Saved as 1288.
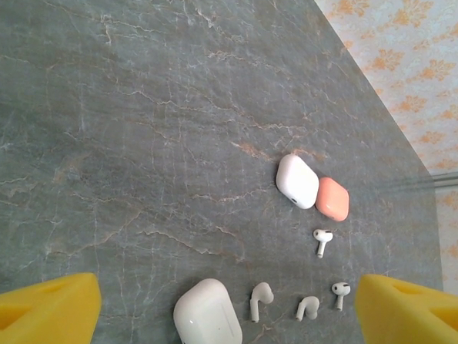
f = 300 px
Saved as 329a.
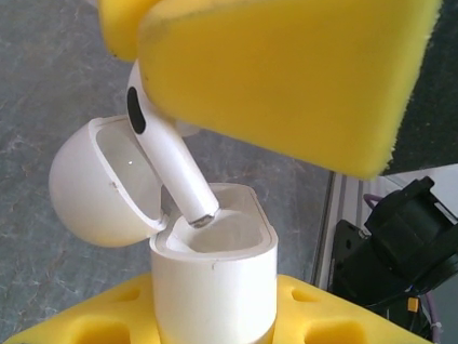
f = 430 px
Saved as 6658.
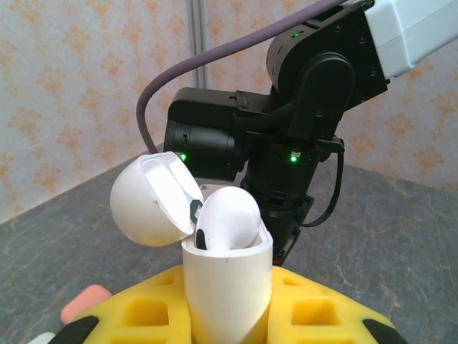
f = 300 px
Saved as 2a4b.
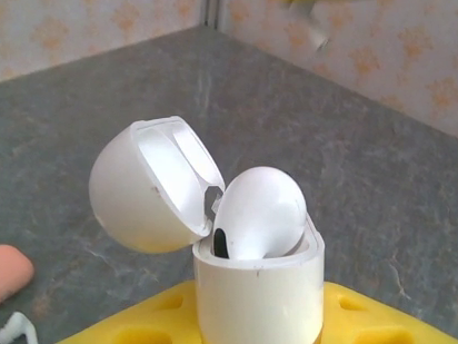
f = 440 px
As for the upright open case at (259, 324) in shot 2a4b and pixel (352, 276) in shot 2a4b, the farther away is pixel (352, 276) in shot 2a4b.
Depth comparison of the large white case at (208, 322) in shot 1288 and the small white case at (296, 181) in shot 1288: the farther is the small white case.
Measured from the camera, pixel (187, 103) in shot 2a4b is 61.5 cm away.
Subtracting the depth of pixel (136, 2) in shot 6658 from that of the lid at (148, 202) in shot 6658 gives -63.1 cm.
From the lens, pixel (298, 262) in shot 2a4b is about 6.2 cm away.
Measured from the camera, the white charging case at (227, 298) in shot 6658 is 6.1 cm away.
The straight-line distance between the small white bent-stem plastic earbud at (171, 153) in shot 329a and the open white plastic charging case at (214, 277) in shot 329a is 2.1 cm.
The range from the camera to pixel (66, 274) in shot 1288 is 16.4 cm.
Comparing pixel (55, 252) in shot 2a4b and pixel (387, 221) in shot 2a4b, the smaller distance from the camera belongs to pixel (55, 252) in shot 2a4b.
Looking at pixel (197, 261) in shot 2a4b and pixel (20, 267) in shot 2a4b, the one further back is pixel (20, 267) in shot 2a4b.
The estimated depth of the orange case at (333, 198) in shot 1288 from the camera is 35.8 cm.
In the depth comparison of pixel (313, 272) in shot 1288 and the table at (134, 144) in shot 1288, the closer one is the table at (134, 144) in shot 1288.
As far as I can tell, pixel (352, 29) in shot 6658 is 17.7 cm from the camera.
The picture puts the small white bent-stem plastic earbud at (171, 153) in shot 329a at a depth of 6.9 cm.
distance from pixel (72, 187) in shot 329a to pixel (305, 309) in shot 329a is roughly 4.4 cm
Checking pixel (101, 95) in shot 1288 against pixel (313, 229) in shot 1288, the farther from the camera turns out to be pixel (313, 229) in shot 1288.
